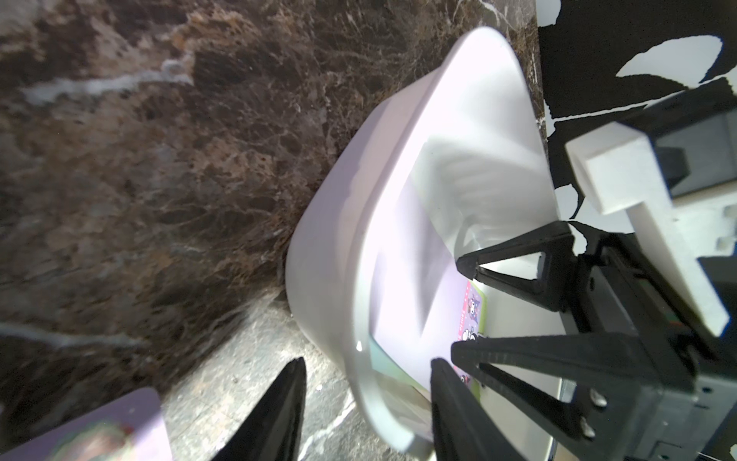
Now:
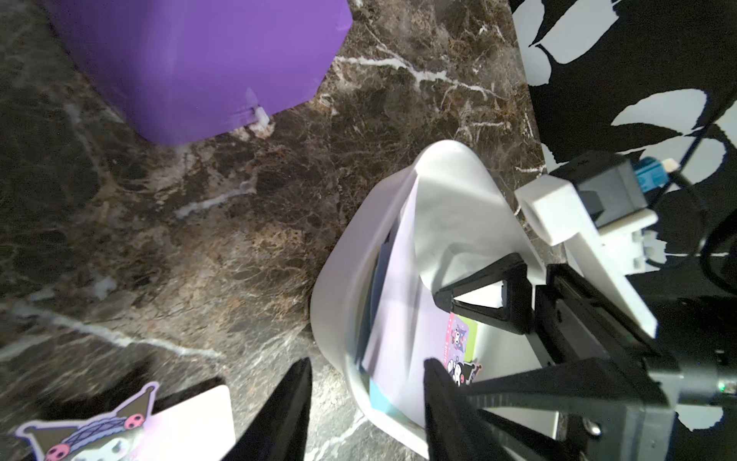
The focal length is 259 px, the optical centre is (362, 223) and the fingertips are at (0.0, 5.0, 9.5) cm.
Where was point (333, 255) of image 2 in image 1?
[321, 193]
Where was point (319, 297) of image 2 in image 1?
[300, 255]
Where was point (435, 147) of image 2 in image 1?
[475, 38]
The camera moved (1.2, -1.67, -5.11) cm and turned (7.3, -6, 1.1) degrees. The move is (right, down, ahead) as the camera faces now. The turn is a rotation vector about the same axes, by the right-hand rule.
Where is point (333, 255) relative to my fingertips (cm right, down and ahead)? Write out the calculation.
In image 1: (321, 193)
Lens distortion: small, but non-square pixels can throw off triangulation
Estimated depth ≈ 16.9 cm
Right of the camera ≈ -1.8 cm
Down from the camera ≈ 1.9 cm
From the fingertips = (right, down, depth) - fingertips = (-1.8, 1.9, 16.9) - (0.0, 5.0, 9.5) = (-1.8, -3.1, 7.4) cm
Would closing now pinch that exact spot? no
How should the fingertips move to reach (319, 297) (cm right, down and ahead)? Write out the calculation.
In image 1: (300, 255)
Lens distortion: small, but non-square pixels can throw off triangulation
Estimated depth ≈ 15.3 cm
Right of the camera ≈ -2.5 cm
Down from the camera ≈ 4.1 cm
From the fingertips = (right, down, depth) - fingertips = (-2.5, 4.1, 15.3) - (0.0, 5.0, 9.5) = (-2.5, -0.9, 5.8) cm
Would closing now pinch that exact spot? no
